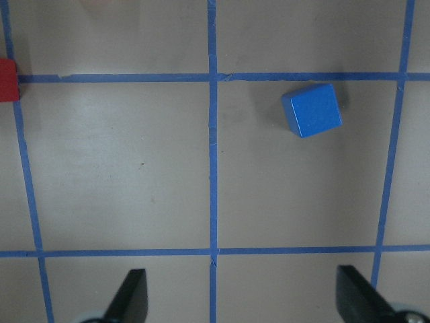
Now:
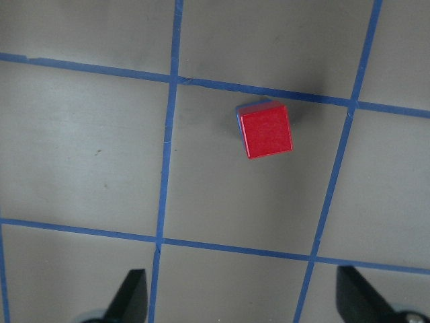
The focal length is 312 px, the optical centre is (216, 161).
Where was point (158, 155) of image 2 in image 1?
[204, 159]
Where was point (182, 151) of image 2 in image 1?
[229, 151]
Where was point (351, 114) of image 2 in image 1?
[401, 88]
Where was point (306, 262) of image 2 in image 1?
[372, 254]
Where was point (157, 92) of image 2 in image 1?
[197, 93]
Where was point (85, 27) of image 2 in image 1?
[117, 36]
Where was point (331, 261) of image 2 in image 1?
[399, 249]
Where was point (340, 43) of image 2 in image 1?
[381, 15]
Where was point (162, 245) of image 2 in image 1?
[218, 256]
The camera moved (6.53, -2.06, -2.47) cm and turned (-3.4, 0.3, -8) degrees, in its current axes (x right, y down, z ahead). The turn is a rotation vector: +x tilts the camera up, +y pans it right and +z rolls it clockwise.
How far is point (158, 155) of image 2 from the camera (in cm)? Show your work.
Same point in image 1: (204, 159)
Lens distortion: small
Corrected for the turn = (204, 159) rotated by (3.4, -0.3, 8) degrees = (204, 139)
Parallax in x = 204 - 158 = 46 px
Pixels from centre = 204 - 216 = -12 px
Depth = (focal length * move right - pixels from centre * move ahead) / parallax = (312 * 6.53 - (-12) * (-2.47)) / 46 = (2037.36 - 29.64) / 46 = 2007.72 / 46 = 43.6 cm
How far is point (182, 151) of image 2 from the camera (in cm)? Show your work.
Same point in image 1: (229, 151)
Lens distortion: small
Corrected for the turn = (229, 151) rotated by (3.4, -0.3, 8) degrees = (230, 134)
Parallax in x = 230 - 182 = 48 px
Pixels from centre = 230 - 216 = 14 px
Depth = (focal length * move right - pixels from centre * move ahead) / parallax = (312 * 6.53 - 14 * (-2.47)) / 48 = (2037.36 - (-34.58)) / 48 = 2071.94 / 48 = 43.2 cm
